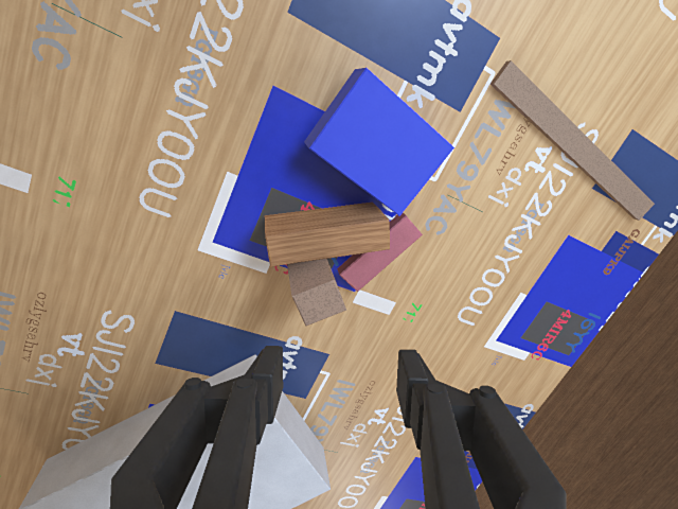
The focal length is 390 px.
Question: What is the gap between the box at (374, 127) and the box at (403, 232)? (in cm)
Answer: 1.2 cm

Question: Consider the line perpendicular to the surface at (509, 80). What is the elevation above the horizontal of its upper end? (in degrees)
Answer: 90 deg

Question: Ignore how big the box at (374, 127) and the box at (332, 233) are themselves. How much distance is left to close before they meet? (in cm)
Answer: 0.5 cm

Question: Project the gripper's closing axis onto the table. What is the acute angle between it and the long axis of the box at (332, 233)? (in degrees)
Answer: 5 deg

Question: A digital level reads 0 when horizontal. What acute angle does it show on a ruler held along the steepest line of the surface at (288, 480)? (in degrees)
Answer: 0 deg

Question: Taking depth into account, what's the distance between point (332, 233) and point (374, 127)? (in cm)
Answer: 6.6 cm

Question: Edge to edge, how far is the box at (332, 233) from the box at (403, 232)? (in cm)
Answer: 0.4 cm

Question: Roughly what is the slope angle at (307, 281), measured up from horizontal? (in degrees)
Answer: 90 deg

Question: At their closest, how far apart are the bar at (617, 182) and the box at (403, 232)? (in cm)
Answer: 10.1 cm

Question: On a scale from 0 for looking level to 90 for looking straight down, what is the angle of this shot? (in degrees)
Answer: 64 deg

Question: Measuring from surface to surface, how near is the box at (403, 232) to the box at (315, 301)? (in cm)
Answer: 0.9 cm

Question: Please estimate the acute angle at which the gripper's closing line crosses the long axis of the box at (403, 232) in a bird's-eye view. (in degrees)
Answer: 43 deg

